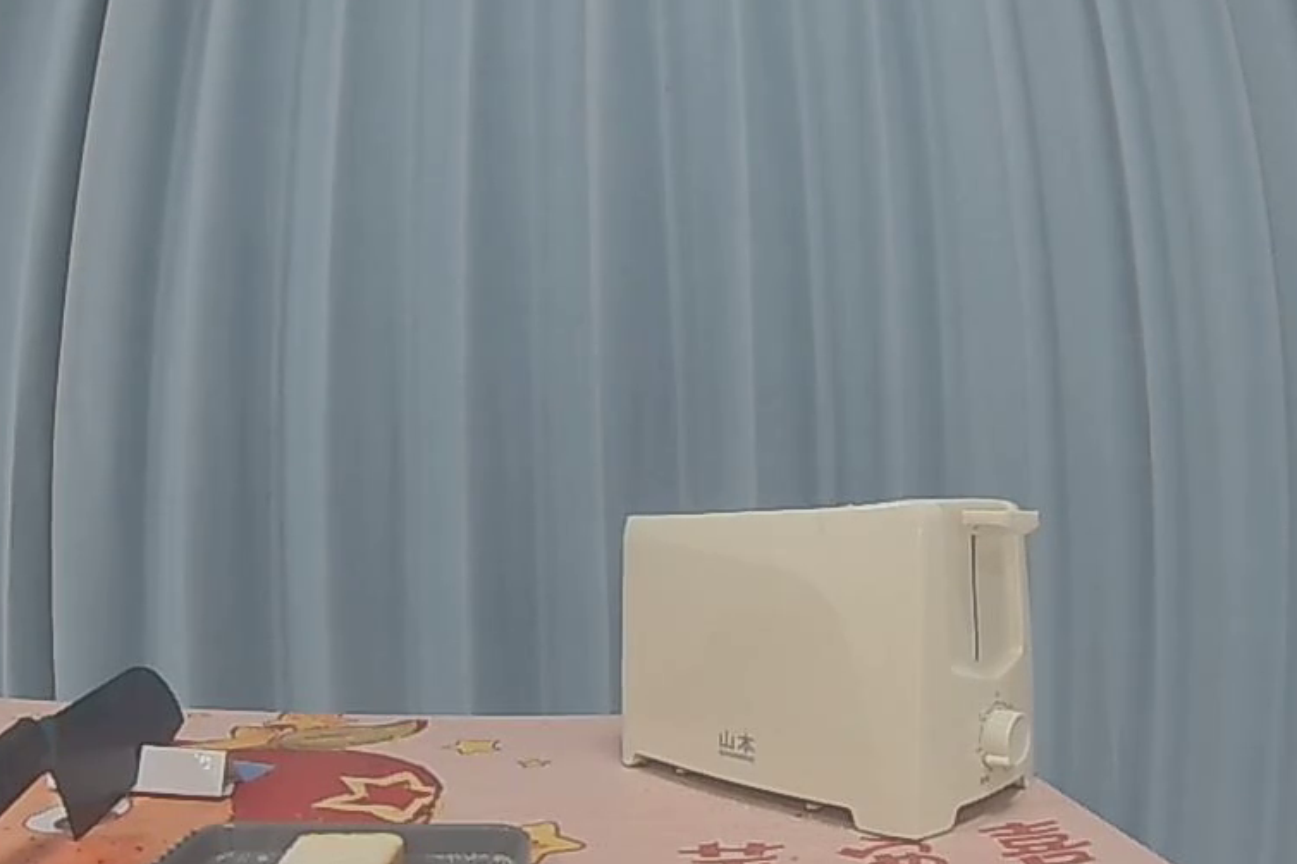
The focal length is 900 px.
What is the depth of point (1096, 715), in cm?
115.3
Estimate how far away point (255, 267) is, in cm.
126.2
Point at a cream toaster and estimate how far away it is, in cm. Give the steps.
Pixel: (845, 654)
Opposite edges: (829, 508), (829, 806)
Apparent size = 806 - 508 = 298 px
Real size ≈ 14.6 cm
Depth = focal length · real size / apparent size = 900 · 14.6 / 298 = 44.1 cm
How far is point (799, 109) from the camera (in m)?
1.197
